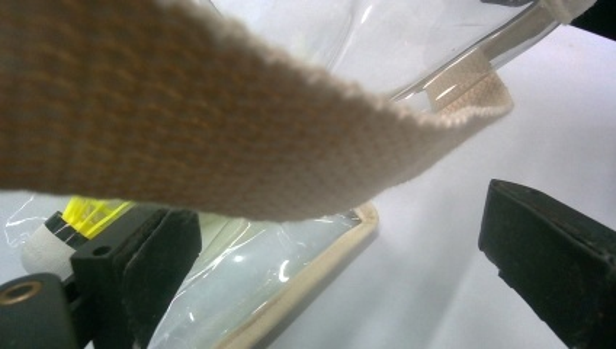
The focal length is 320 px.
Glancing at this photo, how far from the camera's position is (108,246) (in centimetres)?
6.1

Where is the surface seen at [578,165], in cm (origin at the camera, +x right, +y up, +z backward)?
(21.7, 0.8, -25.1)

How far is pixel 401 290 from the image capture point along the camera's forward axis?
163 mm

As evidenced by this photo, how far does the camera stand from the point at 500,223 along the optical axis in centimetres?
7.3

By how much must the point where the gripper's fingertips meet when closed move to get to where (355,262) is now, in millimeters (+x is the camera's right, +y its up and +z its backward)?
(16, -40, -56)

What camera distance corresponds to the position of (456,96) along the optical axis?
12.6cm

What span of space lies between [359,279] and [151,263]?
11.9cm

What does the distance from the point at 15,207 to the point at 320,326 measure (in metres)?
0.172

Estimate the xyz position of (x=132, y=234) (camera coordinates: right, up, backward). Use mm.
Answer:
(-37, -13, -66)

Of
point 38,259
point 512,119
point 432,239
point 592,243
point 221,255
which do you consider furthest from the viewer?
point 512,119

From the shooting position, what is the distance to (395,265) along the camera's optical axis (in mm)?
172

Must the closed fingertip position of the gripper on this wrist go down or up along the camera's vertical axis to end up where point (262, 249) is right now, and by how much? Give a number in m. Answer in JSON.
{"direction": "down", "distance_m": 0.031}

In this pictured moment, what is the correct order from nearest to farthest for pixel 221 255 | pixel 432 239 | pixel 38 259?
pixel 38 259, pixel 221 255, pixel 432 239

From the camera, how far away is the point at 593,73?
0.370m

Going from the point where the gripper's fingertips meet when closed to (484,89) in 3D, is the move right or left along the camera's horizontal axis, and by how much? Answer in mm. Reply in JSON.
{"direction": "right", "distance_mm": 55}

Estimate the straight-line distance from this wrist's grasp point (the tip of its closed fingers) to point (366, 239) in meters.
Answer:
0.076

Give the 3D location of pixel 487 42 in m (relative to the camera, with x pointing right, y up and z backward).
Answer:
(0.070, 0.052, -0.122)

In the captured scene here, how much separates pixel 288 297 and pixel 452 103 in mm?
110

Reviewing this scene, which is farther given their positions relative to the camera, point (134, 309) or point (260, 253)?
point (260, 253)

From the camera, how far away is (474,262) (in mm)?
179

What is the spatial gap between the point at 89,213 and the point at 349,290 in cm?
12.5

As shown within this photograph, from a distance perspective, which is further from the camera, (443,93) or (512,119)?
(512,119)

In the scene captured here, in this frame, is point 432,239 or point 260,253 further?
point 432,239

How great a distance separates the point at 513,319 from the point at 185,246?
166 mm

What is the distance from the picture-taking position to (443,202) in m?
0.207

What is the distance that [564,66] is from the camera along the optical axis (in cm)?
37.6

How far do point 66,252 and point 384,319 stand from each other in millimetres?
140
